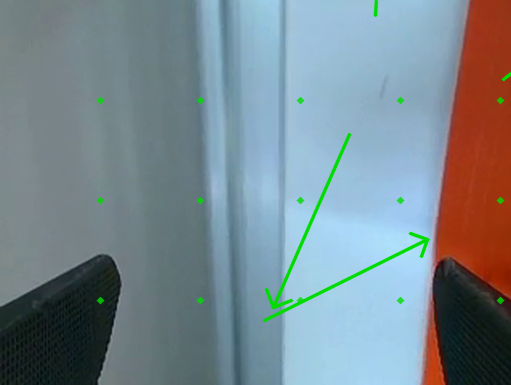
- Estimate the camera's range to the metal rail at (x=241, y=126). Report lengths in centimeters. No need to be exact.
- ~29 cm
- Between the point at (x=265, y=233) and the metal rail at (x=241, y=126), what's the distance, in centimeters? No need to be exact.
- ~5 cm
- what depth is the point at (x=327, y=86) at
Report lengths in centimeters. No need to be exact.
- ~24 cm
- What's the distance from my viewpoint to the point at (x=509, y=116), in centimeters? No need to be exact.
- ~22 cm
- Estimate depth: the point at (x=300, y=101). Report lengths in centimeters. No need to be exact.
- ~25 cm
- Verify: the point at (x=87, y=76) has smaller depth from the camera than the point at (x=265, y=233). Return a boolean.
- true
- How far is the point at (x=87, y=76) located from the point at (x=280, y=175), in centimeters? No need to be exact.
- ~9 cm
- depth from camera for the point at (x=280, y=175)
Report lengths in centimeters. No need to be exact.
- ~28 cm
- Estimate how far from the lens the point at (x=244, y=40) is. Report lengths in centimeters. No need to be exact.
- ~27 cm
